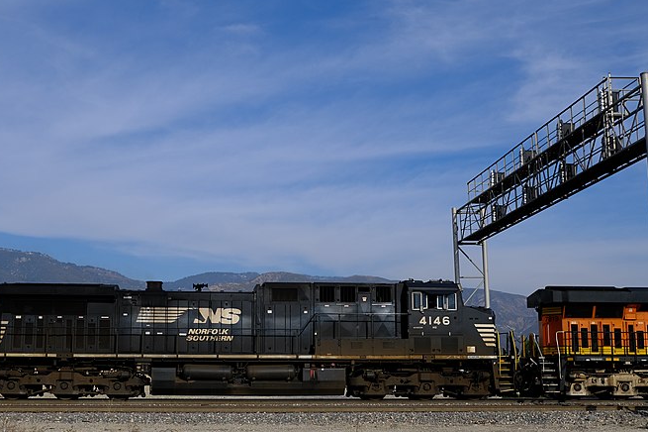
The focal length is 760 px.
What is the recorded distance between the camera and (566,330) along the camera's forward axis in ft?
79.1

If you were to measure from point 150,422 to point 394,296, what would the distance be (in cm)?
933

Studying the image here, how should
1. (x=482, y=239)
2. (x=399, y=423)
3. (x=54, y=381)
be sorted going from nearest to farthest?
(x=399, y=423) < (x=54, y=381) < (x=482, y=239)

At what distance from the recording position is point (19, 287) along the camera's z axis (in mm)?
22980

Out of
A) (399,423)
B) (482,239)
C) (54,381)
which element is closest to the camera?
(399,423)

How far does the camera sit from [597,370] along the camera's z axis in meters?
23.1

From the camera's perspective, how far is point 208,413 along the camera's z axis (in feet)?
58.7

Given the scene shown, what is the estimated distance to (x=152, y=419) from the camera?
17.0 m

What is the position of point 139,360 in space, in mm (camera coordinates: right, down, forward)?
(-5253, 4113, 21890)

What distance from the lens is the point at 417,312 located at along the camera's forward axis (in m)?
23.2

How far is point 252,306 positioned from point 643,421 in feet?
37.7

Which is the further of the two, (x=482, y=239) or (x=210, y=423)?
(x=482, y=239)

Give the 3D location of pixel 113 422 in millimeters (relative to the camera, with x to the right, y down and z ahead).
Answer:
(-4570, 4477, 16626)

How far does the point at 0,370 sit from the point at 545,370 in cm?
1588

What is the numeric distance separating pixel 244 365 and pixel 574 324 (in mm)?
10554

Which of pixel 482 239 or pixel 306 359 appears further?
pixel 482 239

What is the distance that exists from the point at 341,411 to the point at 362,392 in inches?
159

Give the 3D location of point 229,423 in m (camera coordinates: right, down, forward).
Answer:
(-2.07, 4.52, 16.65)

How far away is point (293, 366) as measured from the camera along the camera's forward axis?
22307 millimetres

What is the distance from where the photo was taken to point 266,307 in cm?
2324

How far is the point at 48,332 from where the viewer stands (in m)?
22.5

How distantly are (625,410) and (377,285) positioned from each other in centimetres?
807
